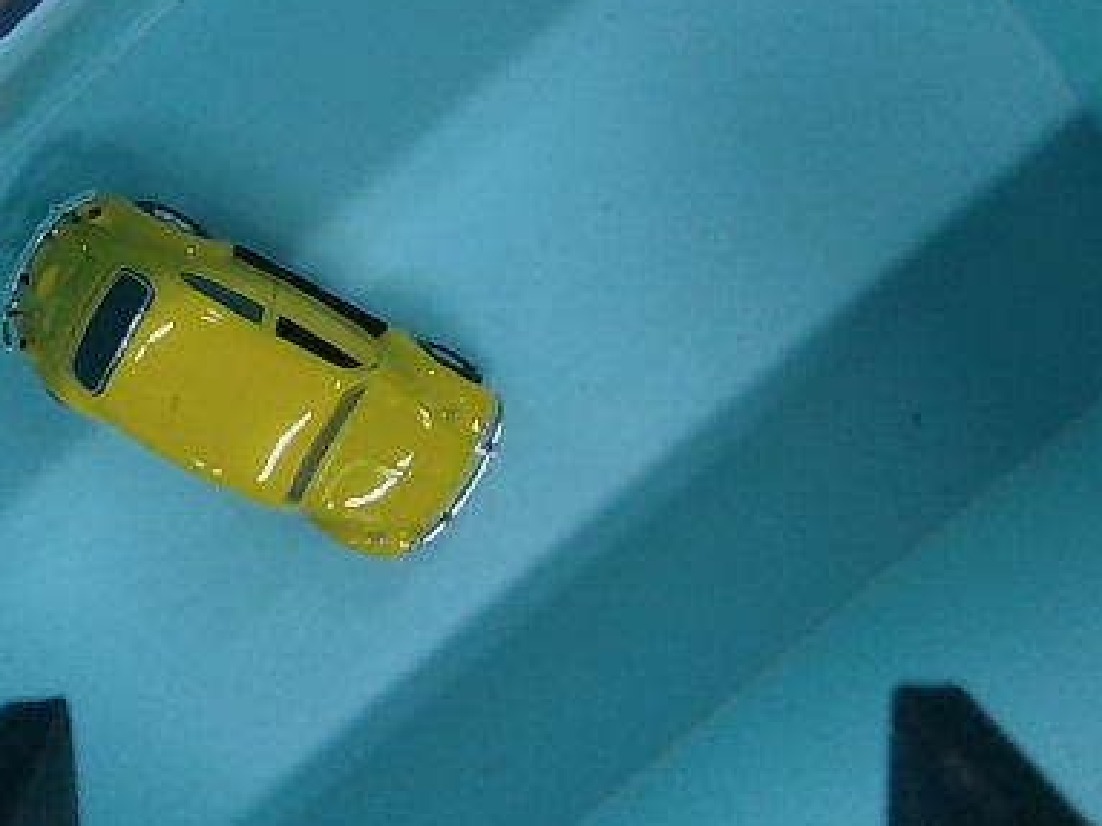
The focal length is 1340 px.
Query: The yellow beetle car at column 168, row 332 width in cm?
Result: 4.9 cm
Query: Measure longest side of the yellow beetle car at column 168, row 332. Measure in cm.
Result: 11.2 cm
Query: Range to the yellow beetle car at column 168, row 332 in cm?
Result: 27.1 cm
